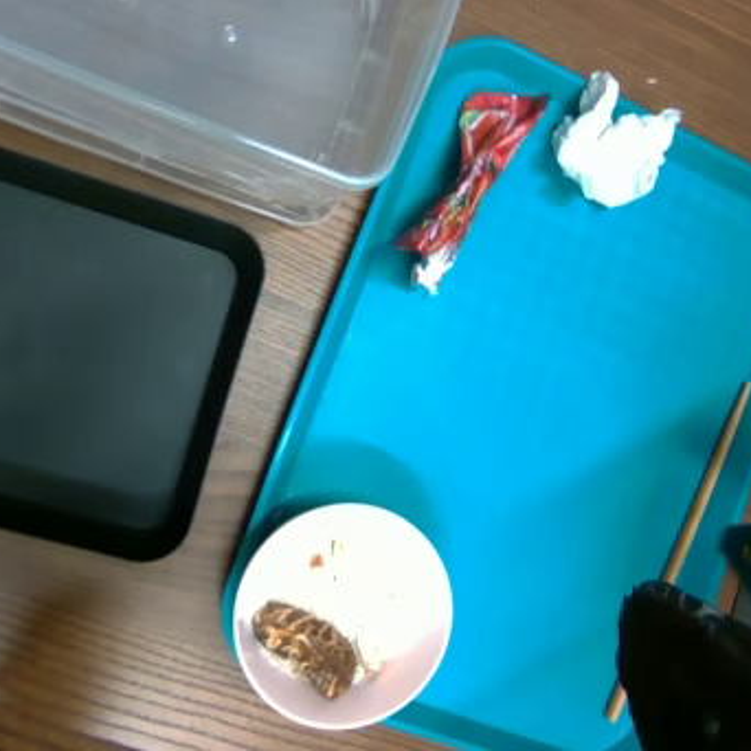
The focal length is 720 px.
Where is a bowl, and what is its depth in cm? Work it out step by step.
Position in the image: (352, 563)
Edges: (262, 697), (422, 537)
Size in pixels = sqrt((422 - 262)**2 + (697 - 537)**2) = 226 px
Real size ~ 12.4 cm
Distance from the camera = focal length * real size / size in pixels = 720 * 12.4 / 226 = 39.5 cm
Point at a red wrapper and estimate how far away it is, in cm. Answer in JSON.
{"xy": [497, 121], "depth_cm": 42.4}
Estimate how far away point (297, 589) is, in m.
0.408
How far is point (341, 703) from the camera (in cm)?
39.3
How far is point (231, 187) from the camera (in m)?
0.408
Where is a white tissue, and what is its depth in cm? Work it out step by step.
Position in the image: (611, 154)
Edges: (565, 118), (658, 168)
Size in pixels = sqrt((658 - 565)**2 + (168 - 118)**2) = 106 px
Real size ~ 6.6 cm
Distance from the camera = focal length * real size / size in pixels = 720 * 6.6 / 106 = 44.8 cm
